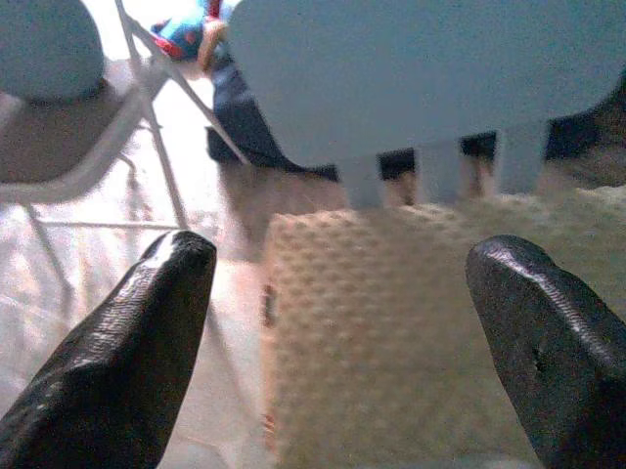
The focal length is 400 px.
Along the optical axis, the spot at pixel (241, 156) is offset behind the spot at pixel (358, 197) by 57.9 centimeters.
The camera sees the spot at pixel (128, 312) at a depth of 6.6 centimeters.
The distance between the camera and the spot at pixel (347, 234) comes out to 43.5 centimeters.
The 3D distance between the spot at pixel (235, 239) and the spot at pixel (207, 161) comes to 29.9 centimeters.
